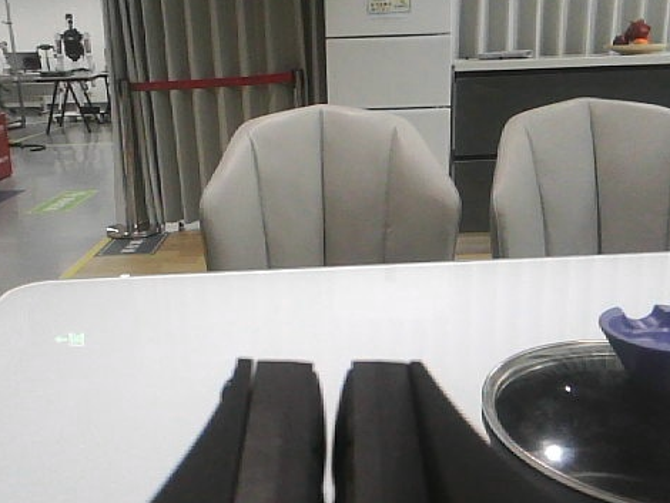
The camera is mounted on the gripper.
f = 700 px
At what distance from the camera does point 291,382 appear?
4.0 in
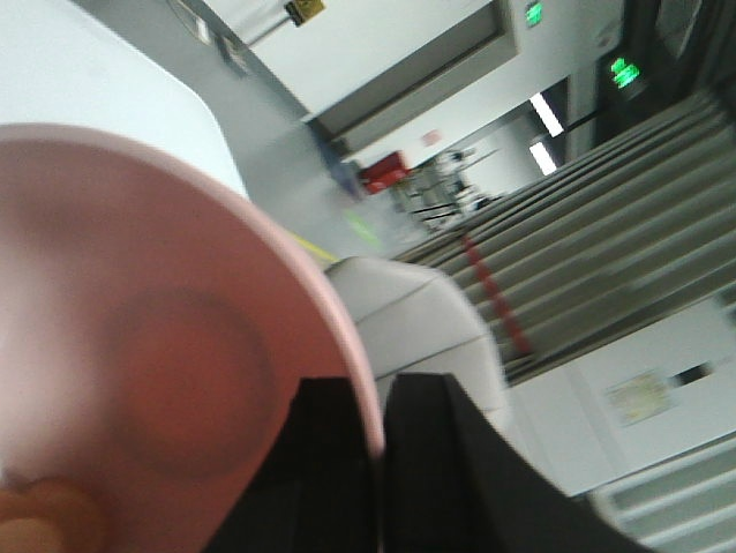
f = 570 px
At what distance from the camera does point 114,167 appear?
4.4 in
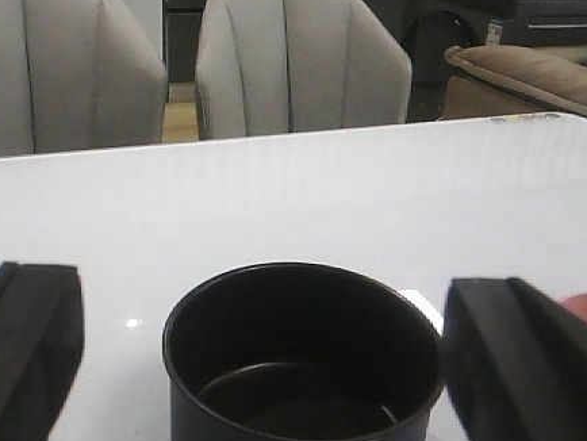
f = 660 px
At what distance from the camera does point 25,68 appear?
48.6 in
